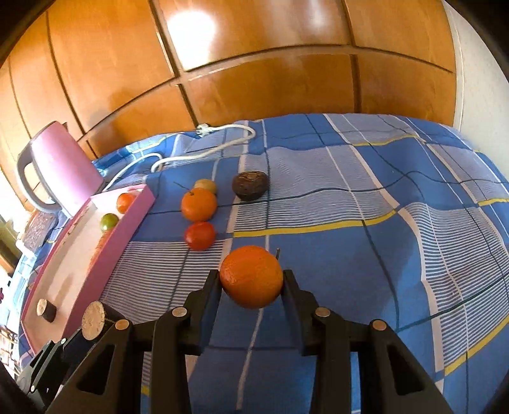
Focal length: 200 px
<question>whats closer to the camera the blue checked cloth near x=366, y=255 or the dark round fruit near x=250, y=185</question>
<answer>the blue checked cloth</answer>
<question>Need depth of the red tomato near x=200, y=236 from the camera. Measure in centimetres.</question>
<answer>17.6 cm</answer>
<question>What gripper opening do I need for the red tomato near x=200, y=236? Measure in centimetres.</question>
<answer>3.1 cm</answer>
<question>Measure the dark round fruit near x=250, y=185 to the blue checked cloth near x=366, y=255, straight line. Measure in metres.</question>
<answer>0.138 m</answer>
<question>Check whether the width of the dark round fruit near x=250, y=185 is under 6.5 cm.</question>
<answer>yes</answer>
